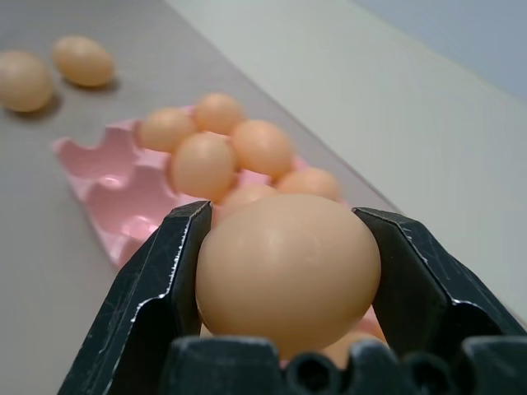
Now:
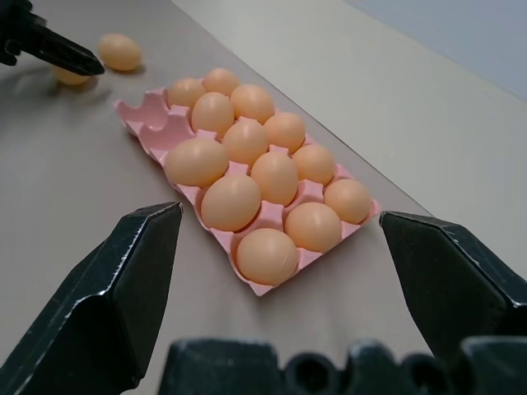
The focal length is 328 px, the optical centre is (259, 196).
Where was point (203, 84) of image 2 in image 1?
[192, 117]
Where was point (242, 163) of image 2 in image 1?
hidden
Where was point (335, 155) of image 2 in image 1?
hidden
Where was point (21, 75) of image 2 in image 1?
out of view
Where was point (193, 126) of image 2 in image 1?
[173, 183]
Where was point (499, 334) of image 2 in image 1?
on the gripper
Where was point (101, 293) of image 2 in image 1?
on the gripper
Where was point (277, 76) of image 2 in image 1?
[292, 101]
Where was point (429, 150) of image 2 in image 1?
[490, 212]
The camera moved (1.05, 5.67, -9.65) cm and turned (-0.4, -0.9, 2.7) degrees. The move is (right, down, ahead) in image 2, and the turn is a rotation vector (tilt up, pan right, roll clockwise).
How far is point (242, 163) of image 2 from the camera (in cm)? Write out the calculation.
Match in image 1: hidden, so can't triangulate
Depth: about 26.6 cm
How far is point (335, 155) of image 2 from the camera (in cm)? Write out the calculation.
Match in image 1: hidden, so can't triangulate
Depth: about 34.6 cm
